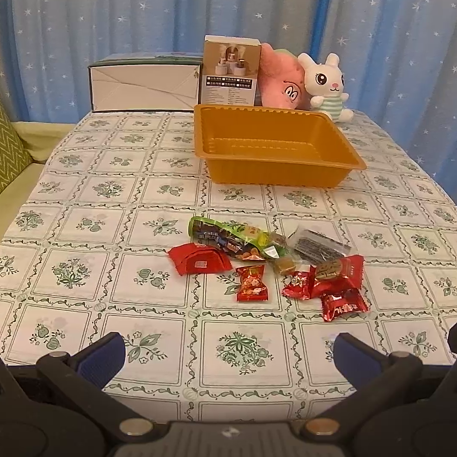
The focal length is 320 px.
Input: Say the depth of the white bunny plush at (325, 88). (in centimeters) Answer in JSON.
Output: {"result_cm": 67.2}
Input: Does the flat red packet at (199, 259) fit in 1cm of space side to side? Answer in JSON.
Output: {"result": false}
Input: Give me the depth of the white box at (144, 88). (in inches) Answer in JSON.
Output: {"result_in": 26.1}
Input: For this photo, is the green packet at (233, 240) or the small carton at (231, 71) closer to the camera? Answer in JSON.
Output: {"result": "green packet"}
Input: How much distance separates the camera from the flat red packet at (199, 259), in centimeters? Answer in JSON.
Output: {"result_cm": 35.5}
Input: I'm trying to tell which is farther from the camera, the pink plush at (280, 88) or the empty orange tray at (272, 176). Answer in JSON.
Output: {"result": "pink plush"}
